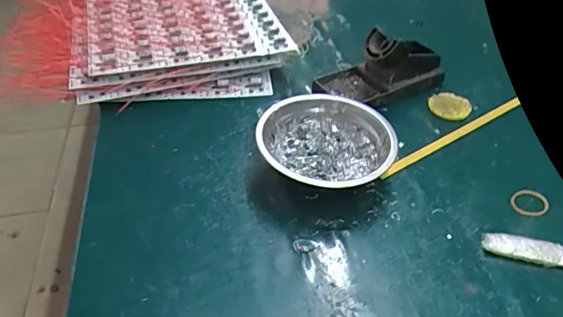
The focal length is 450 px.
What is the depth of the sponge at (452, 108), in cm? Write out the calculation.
Edge pixels: (428, 99), (471, 113)
Real size ≈ 5.1 cm
Size in pixels = √((471 - 428)² + (113 - 99)²) = 45 px
Distance from the camera = focal length · real size / size in pixels = 450 · 5.1 / 45 = 51.0 cm
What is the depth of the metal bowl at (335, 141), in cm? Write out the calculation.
Edge pixels: (254, 129), (397, 153)
Real size ≈ 13.6 cm
Size in pixels = √((397 - 254)² + (153 - 129)²) = 145 px
Distance from the camera = focal length · real size / size in pixels = 450 · 13.6 / 145 = 42.2 cm
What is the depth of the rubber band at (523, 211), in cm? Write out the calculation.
Edge pixels: (509, 200), (549, 205)
Real size ≈ 3.6 cm
Size in pixels = √((549 - 509)² + (205 - 200)²) = 40 px
Distance from the camera = focal length · real size / size in pixels = 450 · 3.6 / 40 = 40.5 cm
